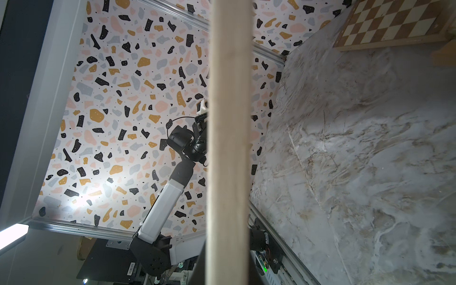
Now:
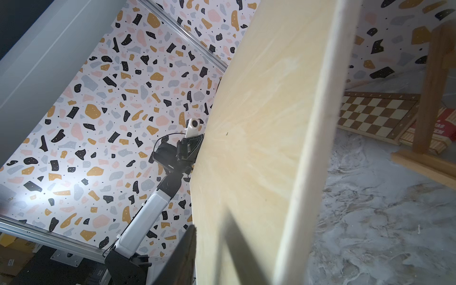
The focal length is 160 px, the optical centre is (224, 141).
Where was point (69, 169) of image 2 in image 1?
[94, 173]
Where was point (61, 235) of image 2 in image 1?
[105, 227]
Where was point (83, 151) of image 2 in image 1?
[100, 154]
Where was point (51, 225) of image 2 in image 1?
[95, 221]
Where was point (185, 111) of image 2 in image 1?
[181, 90]
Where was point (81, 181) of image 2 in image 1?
[107, 180]
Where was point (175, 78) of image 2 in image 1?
[162, 58]
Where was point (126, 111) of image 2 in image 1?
[125, 106]
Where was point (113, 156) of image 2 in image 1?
[127, 152]
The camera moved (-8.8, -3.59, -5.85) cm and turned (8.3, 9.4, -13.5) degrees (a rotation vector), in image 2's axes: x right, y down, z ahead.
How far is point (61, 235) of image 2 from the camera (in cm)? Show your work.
Match in image 1: (105, 227)
Lens distortion: small, but non-square pixels can throw off triangulation
Depth by eye: about 65.6 cm
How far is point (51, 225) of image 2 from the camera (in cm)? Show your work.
Match in image 1: (95, 221)
Lens distortion: small, but non-square pixels can throw off triangulation
Depth by eye: about 64.6 cm
